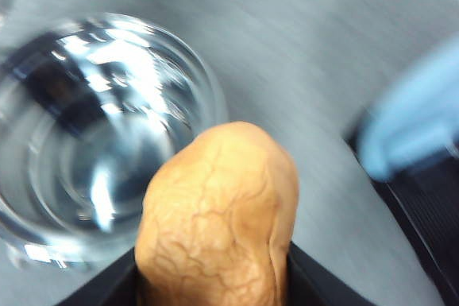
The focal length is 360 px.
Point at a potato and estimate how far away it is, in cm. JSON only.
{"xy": [219, 203], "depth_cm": 9.5}
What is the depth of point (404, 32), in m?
0.51
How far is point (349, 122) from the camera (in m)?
0.47
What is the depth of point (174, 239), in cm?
9.6
